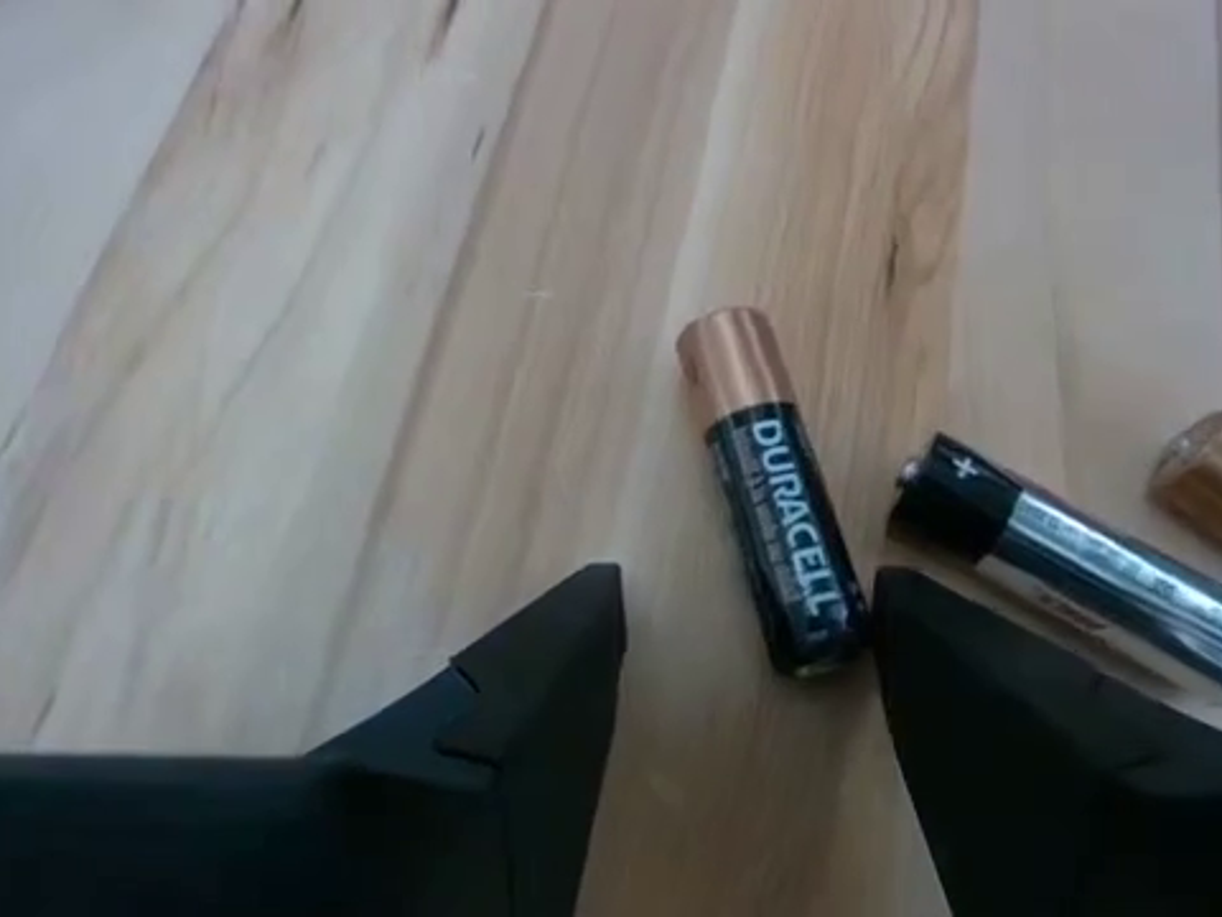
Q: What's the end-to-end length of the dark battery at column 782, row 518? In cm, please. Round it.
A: approximately 5 cm
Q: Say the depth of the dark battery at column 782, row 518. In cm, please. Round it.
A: approximately 11 cm
